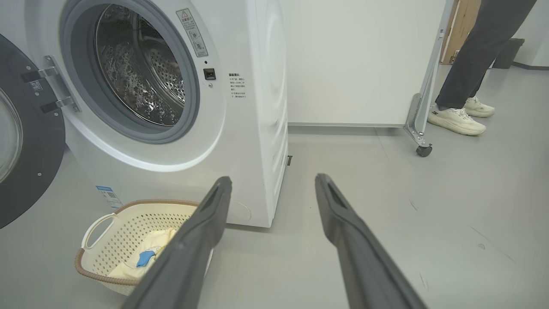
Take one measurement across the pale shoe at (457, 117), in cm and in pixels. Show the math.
Physical span ~ 13.0 cm
Opposite edges: (453, 131), (461, 108)
Span in the image = sqrt((461 - 453)**2 + (131 - 108)**2) = 24 px
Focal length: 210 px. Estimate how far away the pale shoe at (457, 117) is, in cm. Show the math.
Distance = focal length * physical span / span in the image = 210 * 13.0 / 24 = 113.8 cm
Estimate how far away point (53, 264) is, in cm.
59.1
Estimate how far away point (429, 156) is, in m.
0.915
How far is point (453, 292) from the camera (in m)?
0.472
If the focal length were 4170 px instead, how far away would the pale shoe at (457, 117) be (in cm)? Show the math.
Distance = focal length * physical span / span in the image = 4170 * 13.0 / 24 = 2258.8 cm
